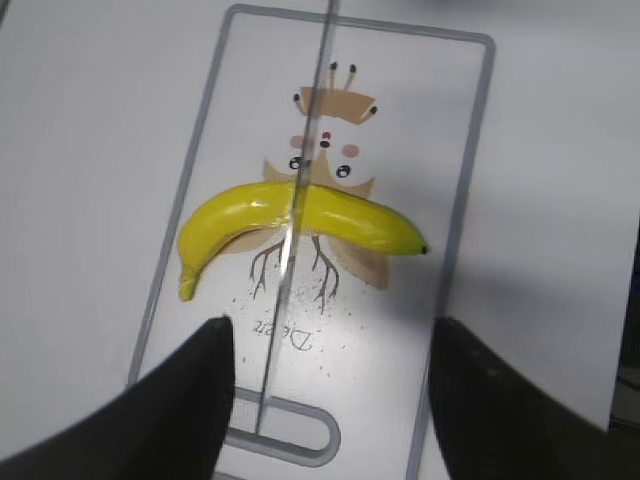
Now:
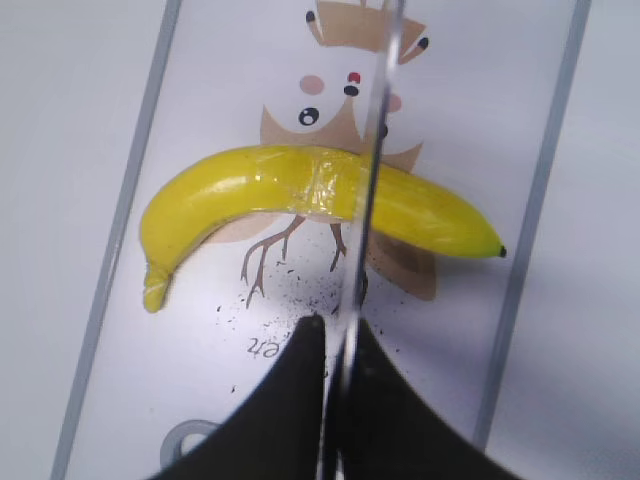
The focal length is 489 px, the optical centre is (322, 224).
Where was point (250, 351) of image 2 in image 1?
[256, 330]
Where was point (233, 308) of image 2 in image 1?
[244, 299]
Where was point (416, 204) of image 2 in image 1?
[363, 217]
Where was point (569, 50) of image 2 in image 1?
[476, 109]
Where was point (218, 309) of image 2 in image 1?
[234, 300]
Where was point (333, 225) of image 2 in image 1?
[314, 237]
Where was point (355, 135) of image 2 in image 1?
[327, 174]
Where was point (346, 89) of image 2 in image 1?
[321, 143]
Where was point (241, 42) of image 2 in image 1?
[249, 116]
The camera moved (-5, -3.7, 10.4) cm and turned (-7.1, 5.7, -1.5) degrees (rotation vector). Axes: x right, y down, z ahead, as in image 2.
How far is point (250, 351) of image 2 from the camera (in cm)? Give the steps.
Match in image 1: (256, 330)
Lens distortion: small
With the camera's turn undone = (256, 330) rotated by (7.1, -5.7, 1.5) degrees = (205, 267)
Shift in y = 267 - 351 = -84 px
Pixels from centre = 267 - 224 = 43 px
Depth = (focal length × move down - pixels from centre × move ahead) / shift = (489 × (-3.7) - 43 × 10.4) / (-84) = (-1809.3 - 447.2) / (-84) = -2256.5 / (-84) = 26.9 cm
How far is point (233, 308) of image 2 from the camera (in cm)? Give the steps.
Match in image 1: (244, 299)
Lens distortion: small
With the camera's turn undone = (244, 299) rotated by (7.1, -5.7, 1.5) degrees = (193, 236)
Shift in y = 236 - 308 = -72 px
Pixels from centre = 236 - 224 = 12 px
Depth = (focal length × move down - pixels from centre × move ahead) / shift = (489 × (-3.7) - 12 × 10.4) / (-72) = (-1809.3 - 124.8) / (-72) = -1934.1 / (-72) = 26.9 cm
